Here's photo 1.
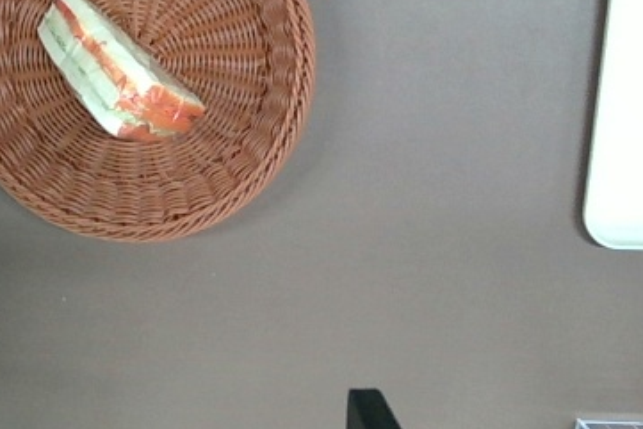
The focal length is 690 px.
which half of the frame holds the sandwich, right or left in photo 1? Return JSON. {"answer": "left"}
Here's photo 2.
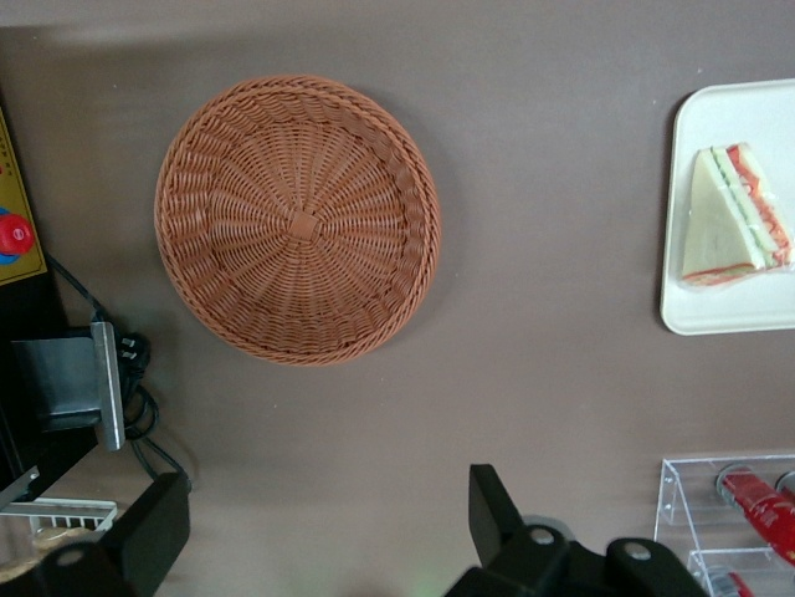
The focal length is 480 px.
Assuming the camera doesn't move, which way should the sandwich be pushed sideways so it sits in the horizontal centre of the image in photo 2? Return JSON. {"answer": "left"}
